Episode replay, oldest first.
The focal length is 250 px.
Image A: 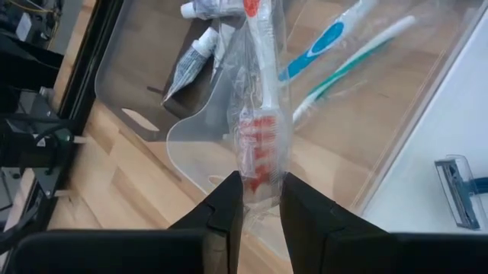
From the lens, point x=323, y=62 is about 0.211m away.
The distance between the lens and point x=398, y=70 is 0.178m.
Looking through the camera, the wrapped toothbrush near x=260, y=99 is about 0.097m away.
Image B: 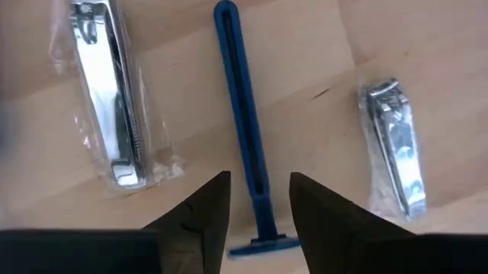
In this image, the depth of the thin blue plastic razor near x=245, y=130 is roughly 0.111m.
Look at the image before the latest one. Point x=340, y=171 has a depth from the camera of 0.193m.
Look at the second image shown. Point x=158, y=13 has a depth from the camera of 0.102m.
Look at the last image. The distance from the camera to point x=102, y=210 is 0.116m.
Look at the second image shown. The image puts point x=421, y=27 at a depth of 0.117m.
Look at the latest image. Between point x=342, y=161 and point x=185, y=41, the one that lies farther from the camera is point x=342, y=161.
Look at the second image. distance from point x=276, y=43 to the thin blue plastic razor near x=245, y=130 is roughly 0.042m
